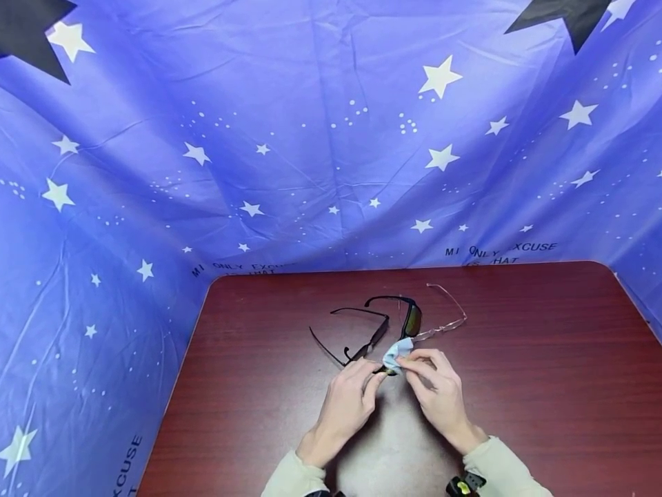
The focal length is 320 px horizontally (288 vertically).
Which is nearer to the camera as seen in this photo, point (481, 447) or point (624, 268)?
point (481, 447)

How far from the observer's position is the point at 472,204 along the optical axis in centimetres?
63.5

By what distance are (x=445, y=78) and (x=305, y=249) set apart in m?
0.454

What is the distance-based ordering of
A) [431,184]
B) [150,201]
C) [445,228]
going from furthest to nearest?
[445,228]
[150,201]
[431,184]

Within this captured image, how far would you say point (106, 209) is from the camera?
56.9cm

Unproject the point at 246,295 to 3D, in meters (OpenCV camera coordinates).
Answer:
(-0.205, 0.130, 0.817)

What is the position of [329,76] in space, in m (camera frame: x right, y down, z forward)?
(-0.001, -0.241, 0.410)

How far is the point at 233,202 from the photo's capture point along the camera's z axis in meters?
0.617

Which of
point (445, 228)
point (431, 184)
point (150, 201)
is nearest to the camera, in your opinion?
point (431, 184)

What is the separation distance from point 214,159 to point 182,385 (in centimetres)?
50.6

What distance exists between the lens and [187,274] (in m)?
0.775

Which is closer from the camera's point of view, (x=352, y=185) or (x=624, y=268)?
(x=352, y=185)

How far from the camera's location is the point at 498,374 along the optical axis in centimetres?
60.4

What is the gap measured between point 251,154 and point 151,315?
1.294ft

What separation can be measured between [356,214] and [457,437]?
16.46 inches

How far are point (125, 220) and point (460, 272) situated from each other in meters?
0.731

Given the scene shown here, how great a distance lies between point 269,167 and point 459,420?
1.639ft

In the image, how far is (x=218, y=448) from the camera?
60.7 centimetres

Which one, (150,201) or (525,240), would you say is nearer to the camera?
(150,201)

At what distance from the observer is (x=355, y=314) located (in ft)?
2.457

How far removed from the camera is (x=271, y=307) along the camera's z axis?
77.7 centimetres

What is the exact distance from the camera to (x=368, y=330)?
72.1 centimetres

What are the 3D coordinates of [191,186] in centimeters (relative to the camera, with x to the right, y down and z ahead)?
(-24.1, -11.9, 58.8)
